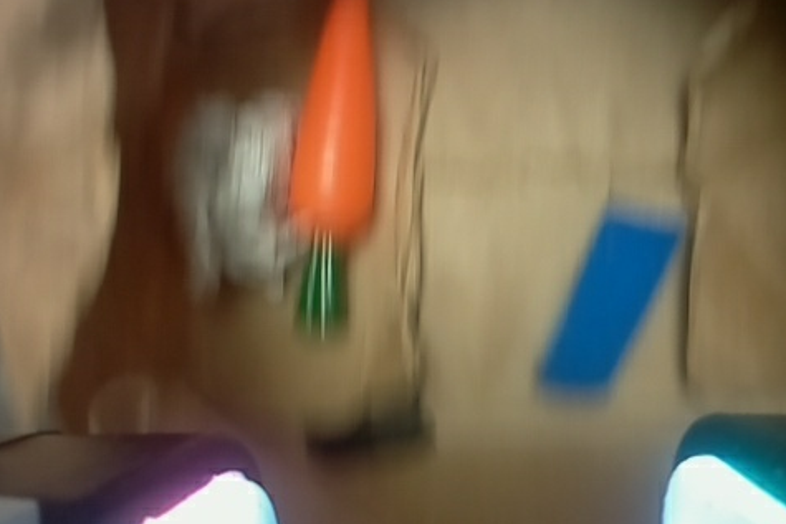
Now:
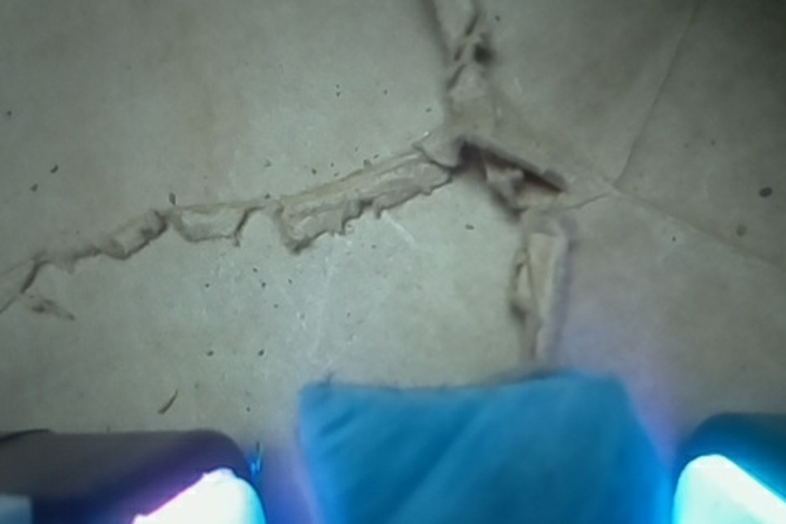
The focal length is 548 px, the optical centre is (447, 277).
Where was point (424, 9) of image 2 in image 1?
[679, 119]
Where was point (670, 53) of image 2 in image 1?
[755, 162]
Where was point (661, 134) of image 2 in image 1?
[740, 188]
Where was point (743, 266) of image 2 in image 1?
[749, 238]
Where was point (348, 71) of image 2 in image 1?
[647, 134]
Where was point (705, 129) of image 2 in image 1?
[755, 191]
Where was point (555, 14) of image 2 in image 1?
[722, 137]
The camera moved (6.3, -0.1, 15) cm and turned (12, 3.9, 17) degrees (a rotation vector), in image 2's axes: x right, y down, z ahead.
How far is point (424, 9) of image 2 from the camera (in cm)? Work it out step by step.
Match in image 1: (679, 119)
Lens distortion: small
With the camera's turn undone = (679, 119) rotated by (-12, -3.9, -17) degrees = (591, 188)
Parallax in y = 188 - 9 = 179 px
Pixels from centre = 188 - 277 = -89 px
Depth = (focal length * move down - pixels from centre * move ahead) / parallax = (548 * (-0.1) - (-89) * 15) / 179 = (-54.8 - (-1335)) / 179 = 1280.2 / 179 = 7.2 cm
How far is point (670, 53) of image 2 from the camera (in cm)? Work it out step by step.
Match in image 1: (755, 162)
Lens distortion: too large to triangulate
Estimated depth: about 7.0 cm
